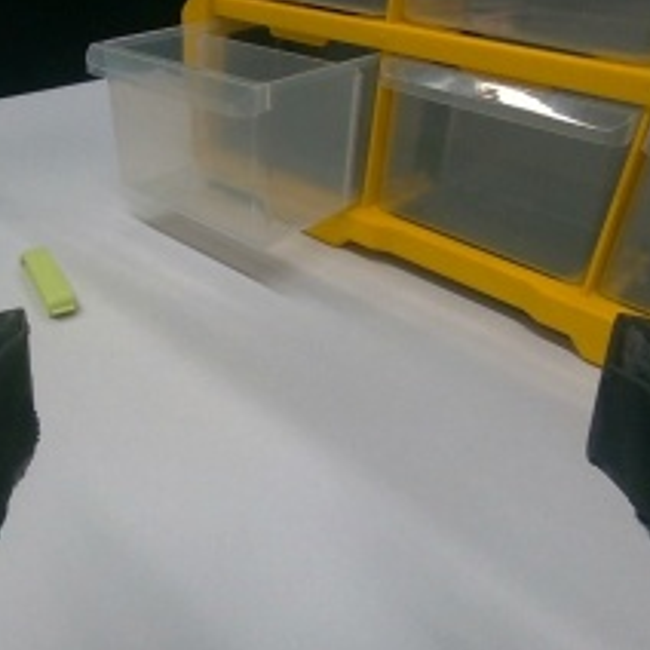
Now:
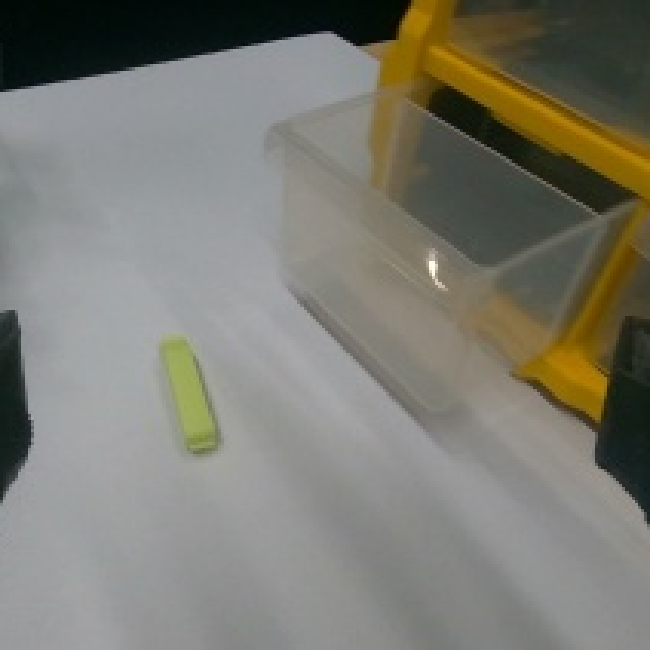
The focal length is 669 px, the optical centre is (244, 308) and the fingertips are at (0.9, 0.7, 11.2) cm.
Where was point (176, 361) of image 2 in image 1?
[36, 260]
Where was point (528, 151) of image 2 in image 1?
[302, 48]
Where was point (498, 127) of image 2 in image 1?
[279, 41]
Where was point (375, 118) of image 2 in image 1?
[185, 48]
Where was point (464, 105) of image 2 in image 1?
[252, 34]
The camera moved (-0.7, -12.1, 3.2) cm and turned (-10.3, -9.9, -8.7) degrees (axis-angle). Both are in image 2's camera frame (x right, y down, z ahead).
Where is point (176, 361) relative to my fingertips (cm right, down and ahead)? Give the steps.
Same point in image 1: (36, 260)
Lens distortion: small
With the camera's turn undone = (36, 260) rotated by (10.3, 9.9, 8.7) degrees = (171, 118)
Shift in y = 118 - 361 = -243 px
Pixels from centre = 118 - 308 = -190 px
Depth = (focal length × move down - pixels from centre × move ahead) / shift = (669 × (-12.1) - (-190) × 3.2) / (-243) = (-8094.9 - (-608)) / (-243) = -7486.9 / (-243) = 30.8 cm
Right of the camera = (x - centre x) × depth / focal length = (176 - 244) × 30.8 / 669 = -3.1 cm
Down from the camera = (y - centre y) × depth / focal length = (361 - 308) × 30.8 / 669 = 2.4 cm
From the fingertips = (right, down, depth) - fingertips = (-3.1, 2.4, 30.8) - (0.9, 0.7, 11.2) = (-4.0, 1.7, 19.6) cm
Would the fingertips close on that exact spot? no
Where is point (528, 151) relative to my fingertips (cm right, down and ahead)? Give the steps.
Same point in image 1: (302, 48)
Lens distortion: small
With the camera's turn undone = (302, 48) rotated by (10.3, 9.9, 8.7) degrees = (487, -93)
Shift in y = -93 - 151 = -244 px
Pixels from centre = -93 - 308 = -401 px
Depth = (focal length × move down - pixels from centre × move ahead) / shift = (669 × (-12.1) - (-401) × 3.2) / (-244) = (-8094.9 - (-1283.2)) / (-244) = -6811.7 / (-244) = 27.9 cm
Right of the camera ≈ 12.0 cm
Down from the camera ≈ -6.6 cm
From the fingertips = (right, down, depth) - fingertips = (12.0, -6.6, 27.9) - (0.9, 0.7, 11.2) = (11.1, -7.3, 16.7) cm
Would the fingertips close on that exact spot? no
